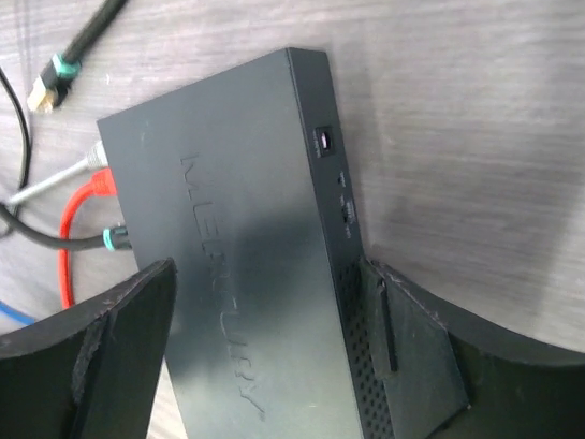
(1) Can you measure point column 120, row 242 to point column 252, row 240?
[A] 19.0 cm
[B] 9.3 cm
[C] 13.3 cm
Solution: B
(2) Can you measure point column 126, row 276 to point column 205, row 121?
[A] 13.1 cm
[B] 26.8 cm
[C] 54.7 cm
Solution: A
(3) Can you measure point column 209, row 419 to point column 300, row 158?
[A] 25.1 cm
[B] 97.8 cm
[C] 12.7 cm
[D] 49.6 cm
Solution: C
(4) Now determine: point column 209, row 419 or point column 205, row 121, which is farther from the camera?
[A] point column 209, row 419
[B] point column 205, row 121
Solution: A
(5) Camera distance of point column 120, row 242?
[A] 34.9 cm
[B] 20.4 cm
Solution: B
